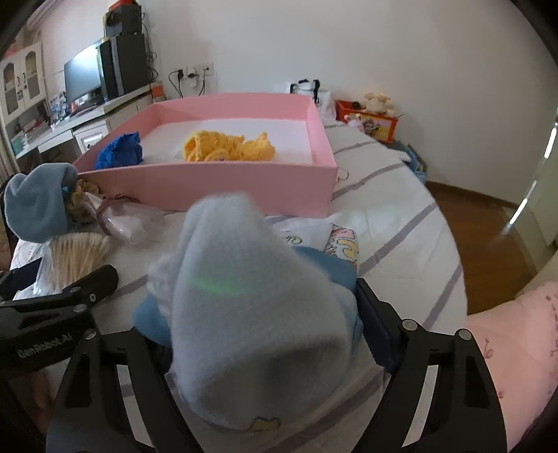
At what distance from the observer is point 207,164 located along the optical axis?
5.37 inches

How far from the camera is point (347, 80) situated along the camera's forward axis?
101.0 cm

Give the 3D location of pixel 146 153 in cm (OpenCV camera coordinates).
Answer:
(-18.1, -10.0, 24.8)

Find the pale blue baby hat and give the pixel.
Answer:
[257, 314]

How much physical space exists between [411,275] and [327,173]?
9.3 centimetres

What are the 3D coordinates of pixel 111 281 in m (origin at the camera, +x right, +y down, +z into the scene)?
(-0.111, 0.038, 0.109)

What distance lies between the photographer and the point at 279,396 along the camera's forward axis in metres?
0.057

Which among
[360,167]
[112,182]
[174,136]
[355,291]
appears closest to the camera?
[355,291]

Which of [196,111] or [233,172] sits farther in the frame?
[196,111]

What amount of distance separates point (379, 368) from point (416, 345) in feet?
0.149

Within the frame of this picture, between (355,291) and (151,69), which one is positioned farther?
(151,69)

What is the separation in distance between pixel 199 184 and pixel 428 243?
0.188 m

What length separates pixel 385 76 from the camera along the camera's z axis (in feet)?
3.104

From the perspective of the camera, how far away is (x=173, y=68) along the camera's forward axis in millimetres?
960

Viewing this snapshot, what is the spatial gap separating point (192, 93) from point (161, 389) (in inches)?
57.49

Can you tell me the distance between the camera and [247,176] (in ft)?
0.468

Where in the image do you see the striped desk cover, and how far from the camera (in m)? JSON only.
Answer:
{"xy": [400, 244], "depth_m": 0.146}

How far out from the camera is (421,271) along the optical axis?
12.8 centimetres

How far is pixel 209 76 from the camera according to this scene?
1.021m
